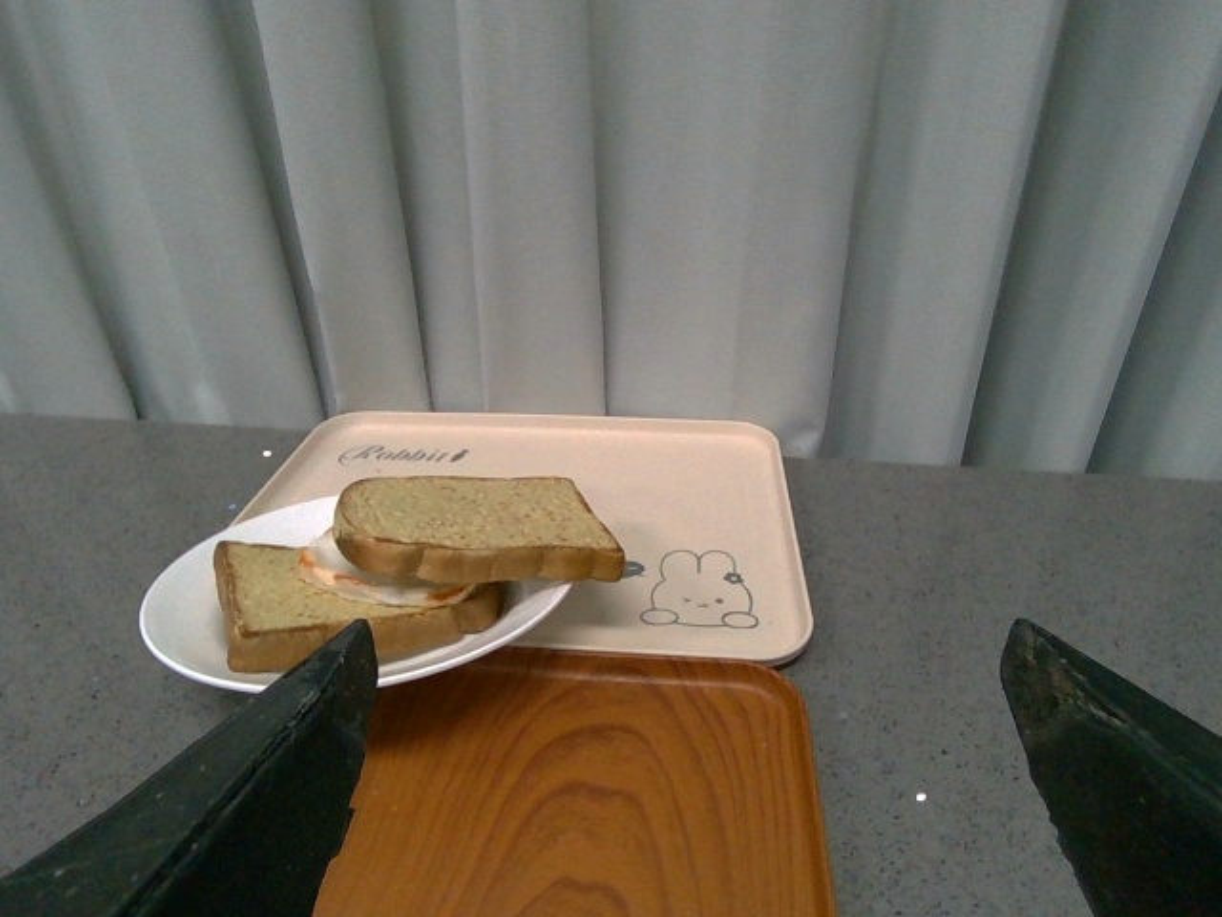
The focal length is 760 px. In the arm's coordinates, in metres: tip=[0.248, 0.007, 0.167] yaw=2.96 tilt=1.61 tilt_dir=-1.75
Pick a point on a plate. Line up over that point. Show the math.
Plate: pixel (180, 610)
Going straight down, the gripper lands: below the image
Error right in the image ≈ -0.242 m
Error up in the image ≈ 0.237 m
Image right, in the arm's axes = (cos(yaw), sin(yaw)) = (cos(2.96), sin(2.96)) = (-0.984, 0.181)
Image up, in the arm's axes = (-sin(yaw), cos(yaw)) = (-0.181, -0.984)
Move = error right * image right + error up * image up = -0.242 * (-0.984, 0.181) + 0.237 * (-0.181, -0.984) = (0.195, -0.277) m
Goal = tip + move = (0.248, 0.007) + (0.195, -0.277) = (0.443, -0.270) m
Distance to move = sqrt(0.195^2 + (-0.277)^2) = 0.339 m
Already lined up (within 0.02 m)? 0.339 >= 0.02, so no
